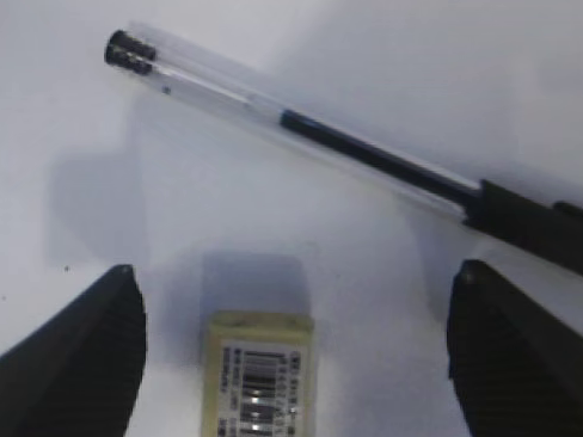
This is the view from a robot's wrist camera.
I need the approach-axis distance from the fingertips to the pen at 391,161.
Answer: 1.2 cm
Which vertical way does the arm shift, in its camera's picture, to aim straight at the eraser at 257,387?
(A) down
(B) up
Answer: A
Do we move right or left to line up with the pen at 391,161?
(A) left
(B) right
Answer: B
In the camera's picture, would you move the gripper up or down to point at the pen at 391,161?
(A) down
(B) up
Answer: B
Left/right offset of the eraser at 257,387 with respect to the end effector?
Answer: Left: 0.7 cm
